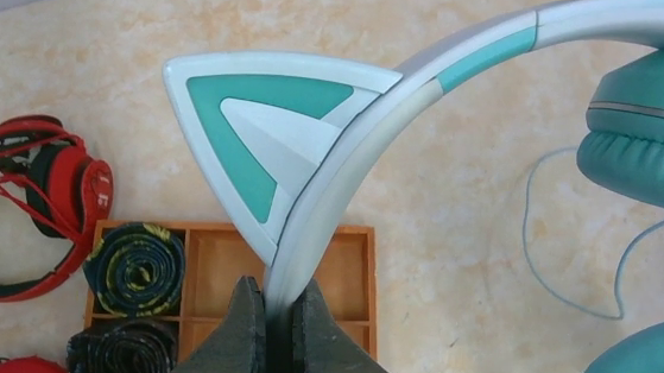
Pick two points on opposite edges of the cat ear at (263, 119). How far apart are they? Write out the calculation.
Physical size ~ 3.9 cm
Endpoints: (175, 58), (322, 161)
Size in pixels = sqrt((322 - 175)**2 + (161 - 58)**2) = 179 px
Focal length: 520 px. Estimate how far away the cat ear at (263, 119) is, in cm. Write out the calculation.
Distance from the camera = focal length * physical size / size in pixels = 520 * 3.9 / 179 = 11.3 cm
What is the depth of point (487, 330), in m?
0.49
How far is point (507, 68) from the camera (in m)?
0.56
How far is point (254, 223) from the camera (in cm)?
12.0
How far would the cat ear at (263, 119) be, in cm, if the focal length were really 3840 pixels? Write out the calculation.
Distance from the camera = focal length * physical size / size in pixels = 3840 * 3.9 / 179 = 83.7 cm
